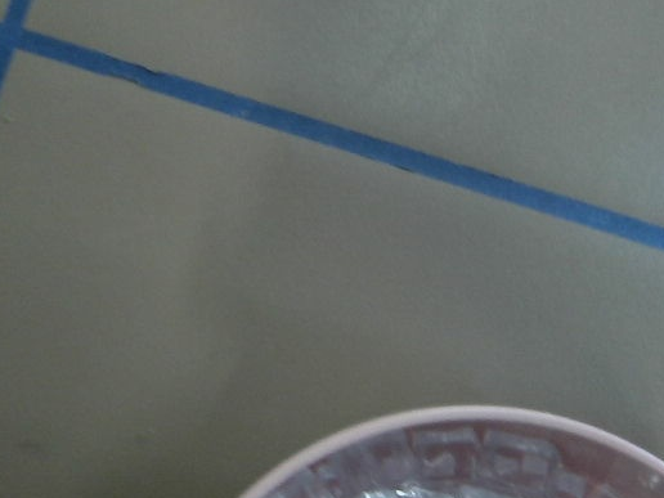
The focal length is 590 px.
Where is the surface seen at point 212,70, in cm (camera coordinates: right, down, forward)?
(-5.5, -8.3, 27.6)

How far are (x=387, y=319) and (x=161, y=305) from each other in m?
0.102

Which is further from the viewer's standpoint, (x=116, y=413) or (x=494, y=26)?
(x=494, y=26)

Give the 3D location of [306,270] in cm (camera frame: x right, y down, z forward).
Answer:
(-1.1, 1.0, 26.9)

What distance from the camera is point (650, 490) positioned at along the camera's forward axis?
0.189m

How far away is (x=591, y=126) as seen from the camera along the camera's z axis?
280 mm

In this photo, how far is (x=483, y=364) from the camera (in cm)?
26.8

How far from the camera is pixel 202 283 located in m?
0.267

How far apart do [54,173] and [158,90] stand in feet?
0.198

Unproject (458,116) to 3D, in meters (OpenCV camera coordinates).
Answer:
(0.059, -0.061, 0.278)

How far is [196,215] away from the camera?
0.270m

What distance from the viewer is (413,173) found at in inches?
10.83

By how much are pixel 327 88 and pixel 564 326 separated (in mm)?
153

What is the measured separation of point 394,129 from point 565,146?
8.0 cm

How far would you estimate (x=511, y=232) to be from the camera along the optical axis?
27.4 cm

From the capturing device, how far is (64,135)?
0.890 ft

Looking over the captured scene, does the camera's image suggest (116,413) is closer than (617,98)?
Yes

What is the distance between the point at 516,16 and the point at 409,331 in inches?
6.13

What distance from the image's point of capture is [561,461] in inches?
8.38
